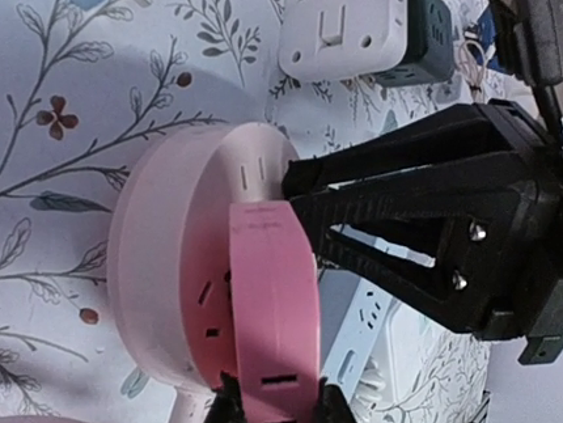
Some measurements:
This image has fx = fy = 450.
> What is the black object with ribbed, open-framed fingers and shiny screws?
A robotic gripper
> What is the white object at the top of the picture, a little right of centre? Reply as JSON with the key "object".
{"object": "power adapter"}
> The pink plug at (272, 316) is how far from the round pale socket at (172, 263)? I need it in mm. Reply in plain English.
approx 46 mm
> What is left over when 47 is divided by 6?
The remainder is 5.
> Let me know whether the white cube adapter at (342, 18) is farther from the camera than 100 mm. Write 1 for yes and 0 for no.
1
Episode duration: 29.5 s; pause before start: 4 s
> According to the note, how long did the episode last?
The episode lasted 29.5 s.
> Would pixel (337, 397) be farther from the viewpoint than pixel (135, 328)? Write 1 for yes and 0 for no.
0
> What is the distance between the camera and the round pale socket at (172, 263)? I need it in mm. Reply in plain English.
It's roughly 117 mm from the lens.
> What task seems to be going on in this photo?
Handling plugs and sockets
